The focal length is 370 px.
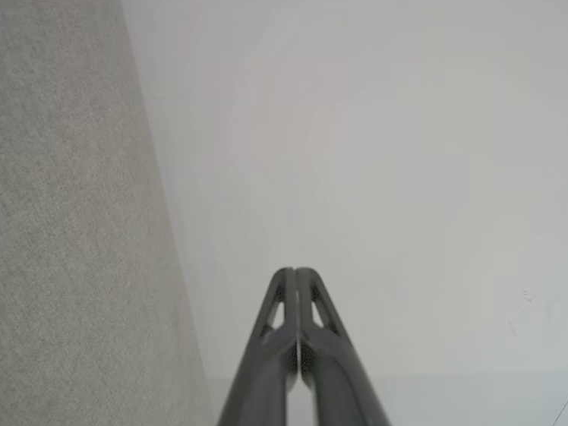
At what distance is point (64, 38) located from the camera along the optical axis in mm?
248

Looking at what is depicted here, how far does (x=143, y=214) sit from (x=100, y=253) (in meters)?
0.085

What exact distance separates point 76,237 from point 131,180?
0.312ft

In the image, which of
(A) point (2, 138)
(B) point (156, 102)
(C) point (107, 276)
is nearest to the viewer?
(A) point (2, 138)

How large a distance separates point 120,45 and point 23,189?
18.7 cm

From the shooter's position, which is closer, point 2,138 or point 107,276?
point 2,138

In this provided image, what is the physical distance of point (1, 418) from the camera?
0.594 feet

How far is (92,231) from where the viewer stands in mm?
263

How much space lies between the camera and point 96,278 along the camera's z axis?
26.4 centimetres

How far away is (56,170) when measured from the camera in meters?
0.230

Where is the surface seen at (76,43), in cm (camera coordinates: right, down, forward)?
(-14.2, -11.6, 26.0)

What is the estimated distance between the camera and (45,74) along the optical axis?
0.225 m

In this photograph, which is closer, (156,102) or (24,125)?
(24,125)

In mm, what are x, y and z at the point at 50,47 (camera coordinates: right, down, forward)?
(-142, -101, 232)

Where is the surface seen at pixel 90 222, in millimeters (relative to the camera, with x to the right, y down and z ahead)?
(-133, 6, 262)

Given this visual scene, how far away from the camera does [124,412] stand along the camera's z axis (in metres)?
0.299

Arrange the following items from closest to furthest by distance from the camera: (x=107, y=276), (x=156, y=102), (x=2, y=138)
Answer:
(x=2, y=138) → (x=107, y=276) → (x=156, y=102)

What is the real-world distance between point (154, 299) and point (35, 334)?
160mm

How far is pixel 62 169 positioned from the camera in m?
0.236

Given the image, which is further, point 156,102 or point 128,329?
point 156,102

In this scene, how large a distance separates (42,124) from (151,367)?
0.772 ft

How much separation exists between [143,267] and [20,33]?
7.98 inches

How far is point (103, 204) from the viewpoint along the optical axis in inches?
11.02
